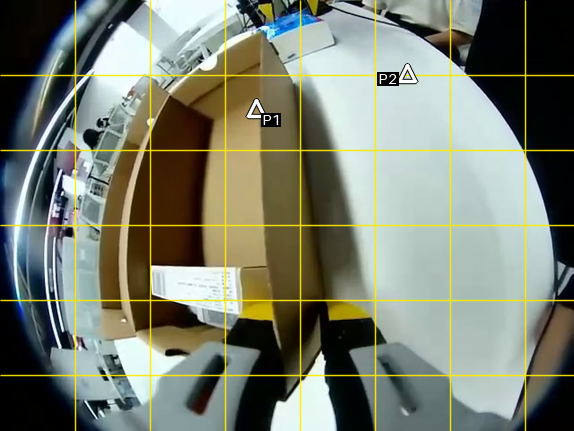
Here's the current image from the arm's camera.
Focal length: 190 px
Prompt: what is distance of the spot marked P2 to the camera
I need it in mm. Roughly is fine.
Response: 157 mm.

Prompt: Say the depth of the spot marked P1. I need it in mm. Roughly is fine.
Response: 220 mm.

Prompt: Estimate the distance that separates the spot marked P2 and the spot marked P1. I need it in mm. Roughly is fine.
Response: 208 mm.

